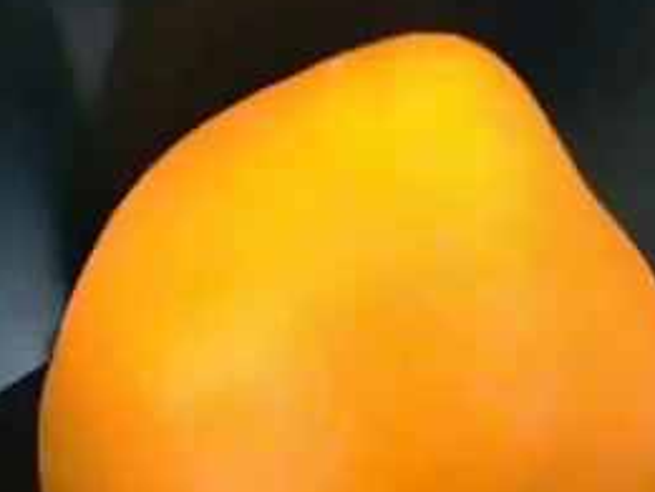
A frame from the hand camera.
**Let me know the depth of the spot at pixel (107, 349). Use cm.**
Maybe 6.3 cm.

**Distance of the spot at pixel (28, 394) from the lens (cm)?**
I'd say 8.2 cm.

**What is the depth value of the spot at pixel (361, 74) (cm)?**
Estimated at 6.9 cm.

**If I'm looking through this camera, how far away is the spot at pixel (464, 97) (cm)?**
About 6.7 cm.

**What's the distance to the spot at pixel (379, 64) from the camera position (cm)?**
I'd estimate 6.9 cm.

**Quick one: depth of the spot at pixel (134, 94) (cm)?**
It's 7.7 cm away.

